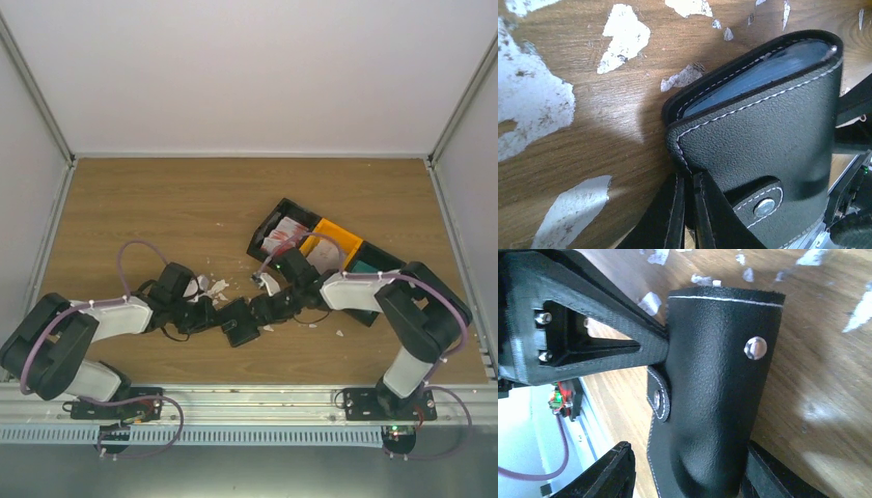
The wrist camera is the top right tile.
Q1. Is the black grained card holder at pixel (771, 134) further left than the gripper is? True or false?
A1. False

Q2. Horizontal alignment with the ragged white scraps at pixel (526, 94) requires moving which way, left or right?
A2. left

